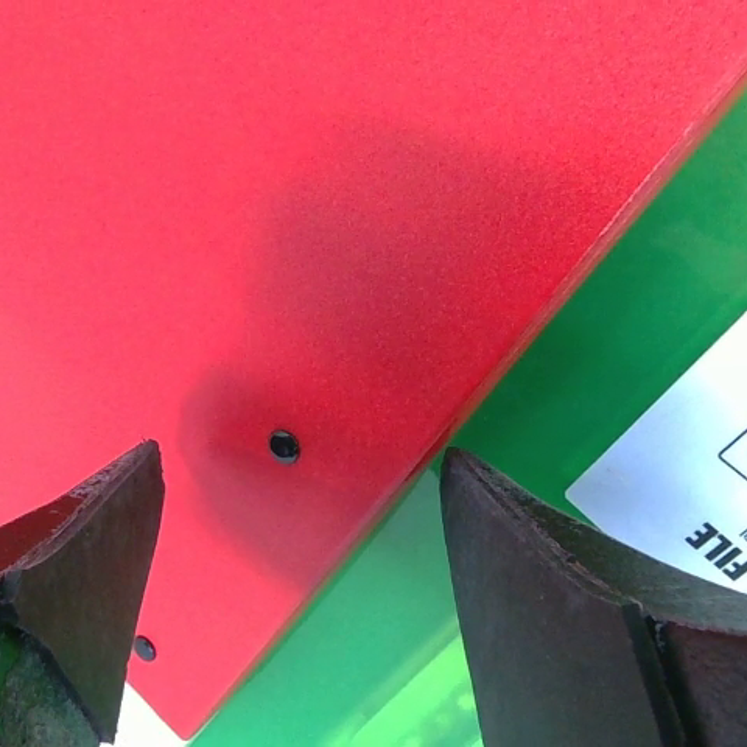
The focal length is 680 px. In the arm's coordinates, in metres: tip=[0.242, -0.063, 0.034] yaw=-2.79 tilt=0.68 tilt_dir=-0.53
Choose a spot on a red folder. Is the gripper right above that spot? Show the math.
Red folder: at (201, 224)
Going straight down, the gripper lands at: (301, 458)
Error right in the image ~ -0.027 m
Error up in the image ~ 0.048 m
Image right, in the arm's axes = (cos(yaw), sin(yaw)) = (cos(-2.79), sin(-2.79)) = (-0.939, -0.344)
Image up, in the arm's axes = (-sin(yaw), cos(yaw)) = (0.344, -0.939)
Move = error right * image right + error up * image up = -0.027 * (-0.939, -0.344) + 0.048 * (0.344, -0.939) = (0.042, -0.036) m
Goal = tip + move = (0.242, -0.063) + (0.042, -0.036) = (0.284, -0.099) m
Distance to move = sqrt(0.042**2 + (-0.036)**2) = 0.055 m
Lined up (within 0.02 m)? 0.055 >= 0.02, so no
